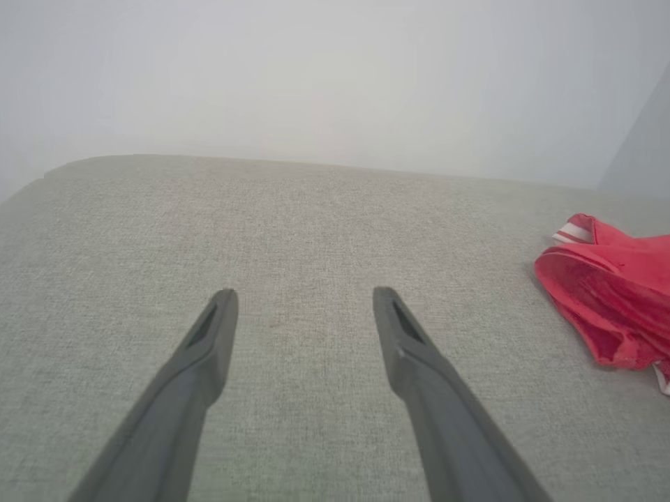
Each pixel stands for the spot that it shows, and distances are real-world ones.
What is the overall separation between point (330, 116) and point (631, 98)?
0.571 metres

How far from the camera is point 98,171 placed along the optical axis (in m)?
0.399

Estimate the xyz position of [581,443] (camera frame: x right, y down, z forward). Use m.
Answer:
(0.136, 0.107, 0.195)

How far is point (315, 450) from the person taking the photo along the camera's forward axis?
174 mm

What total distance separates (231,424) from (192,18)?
601mm

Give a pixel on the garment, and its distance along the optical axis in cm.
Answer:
[668,300], 21.9 cm

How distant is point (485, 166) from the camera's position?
0.719 meters

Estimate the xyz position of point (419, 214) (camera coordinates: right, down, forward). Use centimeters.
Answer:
(8.5, -3.7, 35.4)

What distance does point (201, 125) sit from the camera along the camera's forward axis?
2.036ft

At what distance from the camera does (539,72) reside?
24.15 inches

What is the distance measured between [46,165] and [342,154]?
59.7 centimetres

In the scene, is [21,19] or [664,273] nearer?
[664,273]

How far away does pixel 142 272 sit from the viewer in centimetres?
25.1

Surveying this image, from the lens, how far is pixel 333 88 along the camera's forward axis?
1.977ft

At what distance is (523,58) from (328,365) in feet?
2.139

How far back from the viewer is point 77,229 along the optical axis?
11.50 inches

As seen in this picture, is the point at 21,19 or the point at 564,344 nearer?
the point at 564,344

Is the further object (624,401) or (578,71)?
(578,71)
